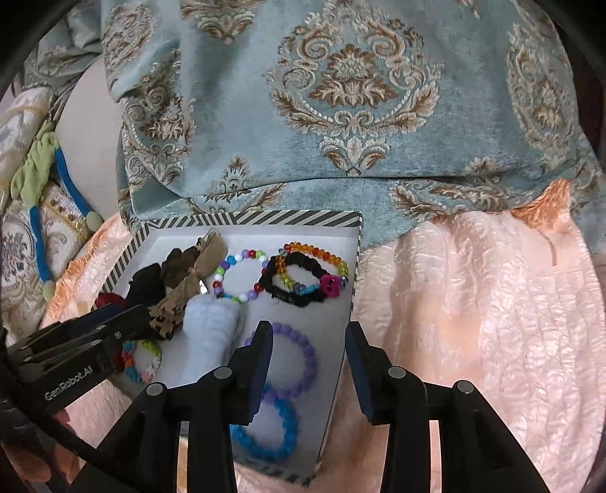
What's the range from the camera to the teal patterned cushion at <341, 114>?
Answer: roughly 23.3 centimetres
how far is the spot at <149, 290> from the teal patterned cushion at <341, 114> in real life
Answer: roughly 30.6 centimetres
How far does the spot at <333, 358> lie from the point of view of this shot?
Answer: roughly 16.9 centimetres
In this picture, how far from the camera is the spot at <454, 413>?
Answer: roughly 5.4 centimetres
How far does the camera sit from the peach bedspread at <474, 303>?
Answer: roughly 16.2 centimetres
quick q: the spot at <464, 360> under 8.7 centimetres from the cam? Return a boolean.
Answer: false
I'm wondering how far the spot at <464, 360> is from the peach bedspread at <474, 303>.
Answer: roughly 5.0 centimetres
